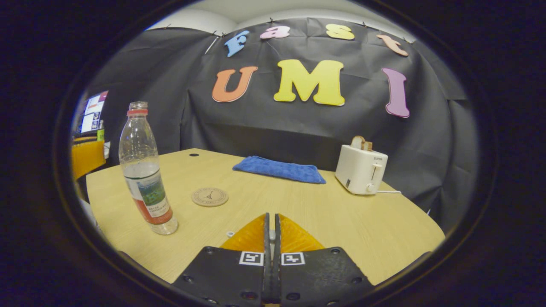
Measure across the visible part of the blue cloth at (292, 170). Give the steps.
Physical span ≈ 34.8 cm
Endpoints: (240, 162), (321, 175)
Apparent span = √((321 - 240)² + (175 - 162)²) = 82 px
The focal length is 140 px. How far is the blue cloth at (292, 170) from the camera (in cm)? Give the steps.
Depth = focal length × physical span / apparent span = 140 × 34.8 / 82 = 59.4 cm
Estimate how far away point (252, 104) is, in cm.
69.4
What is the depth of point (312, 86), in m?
0.57
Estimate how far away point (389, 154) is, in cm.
49.1
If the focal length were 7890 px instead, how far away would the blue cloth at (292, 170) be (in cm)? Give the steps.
Depth = focal length × physical span / apparent span = 7890 × 34.8 / 82 = 3348.4 cm
